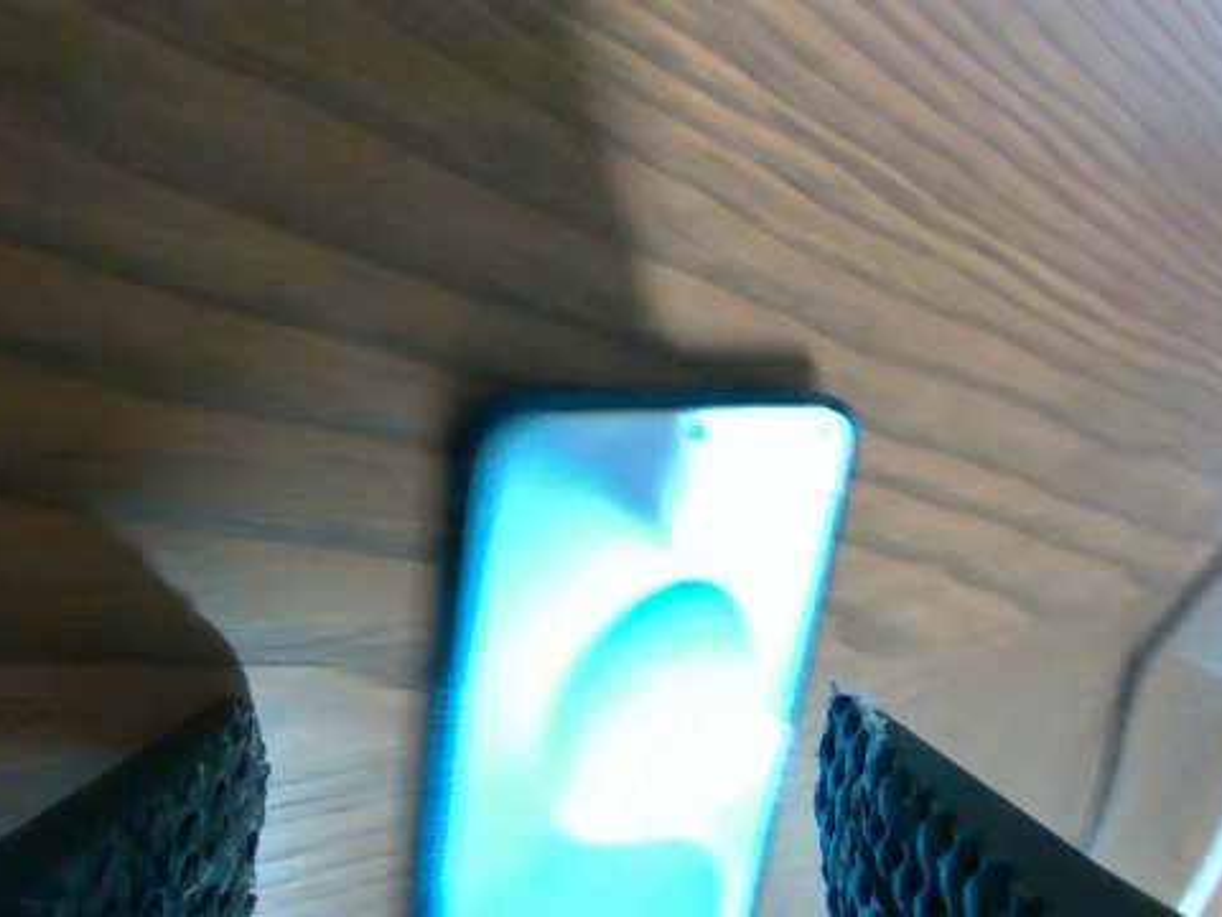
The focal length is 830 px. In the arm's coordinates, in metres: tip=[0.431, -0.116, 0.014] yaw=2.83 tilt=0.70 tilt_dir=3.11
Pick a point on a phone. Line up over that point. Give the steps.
Phone: at (655, 505)
Going straight down, the gripper lands at: (475, 696)
Error right in the picture ≈ 0.029 m
Error up in the picture ≈ 0.021 m
Picture right, in the arm's axes = (cos(yaw), sin(yaw)) = (cos(2.83), sin(2.83)) = (-0.952, 0.307)
Picture up, in the arm's axes = (-sin(yaw), cos(yaw)) = (-0.307, -0.952)
Move = error right × picture right + error up × picture up = 0.029 × (-0.952, 0.307) + 0.021 × (-0.307, -0.952) = (-0.034, -0.011) m
New position = tip + move = (0.431, -0.116) + (-0.034, -0.011) = (0.397, -0.127) m
Length of the move = √((-0.034)² + (-0.011)²) = 0.036 m
Lined up before the move (within 0.02 m)? 0.036 ≥ 0.02, so no
